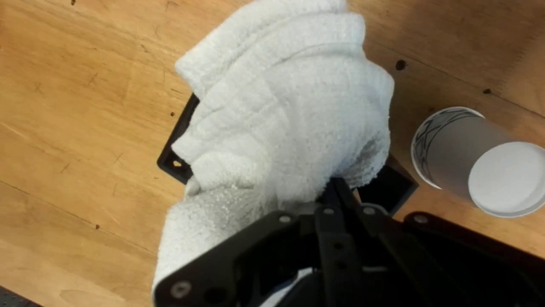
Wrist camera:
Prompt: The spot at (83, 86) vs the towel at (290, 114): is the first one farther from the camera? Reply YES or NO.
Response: YES.

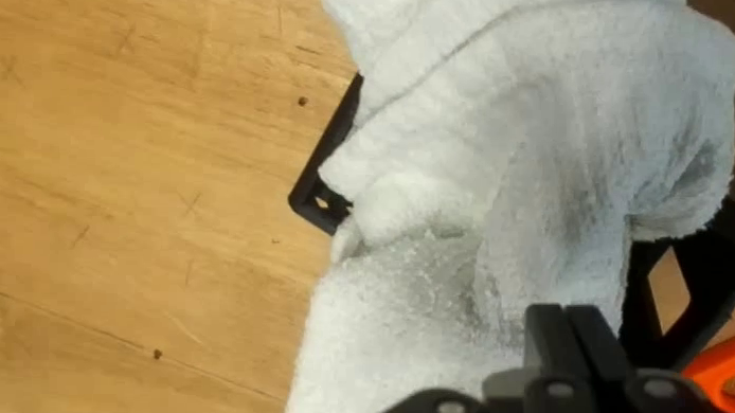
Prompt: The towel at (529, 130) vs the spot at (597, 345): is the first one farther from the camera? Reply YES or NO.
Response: YES.

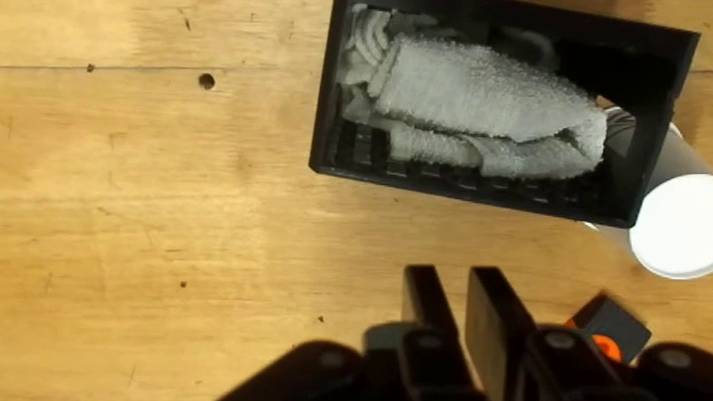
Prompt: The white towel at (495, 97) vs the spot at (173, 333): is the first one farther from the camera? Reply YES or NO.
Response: NO.

